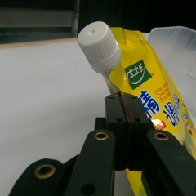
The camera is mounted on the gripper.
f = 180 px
The camera sees the white screw cap at (99,45) at a depth of thirteen centimetres.
From the viewpoint of this photo, the spot at (87,149) is seven centimetres away.
The distance between the lens and the spot at (171,159) is six centimetres.
The spot at (149,153) sits seven centimetres from the camera.
The depth of the spot at (94,158) is six centimetres.
Depth-wise, of the spot at (150,155) and the spot at (11,149), the nearer is the spot at (150,155).
The spot at (89,56) sits fifteen centimetres from the camera.
The spot at (11,149) lies at a distance from the white screw cap at (99,45) of about twenty centimetres.
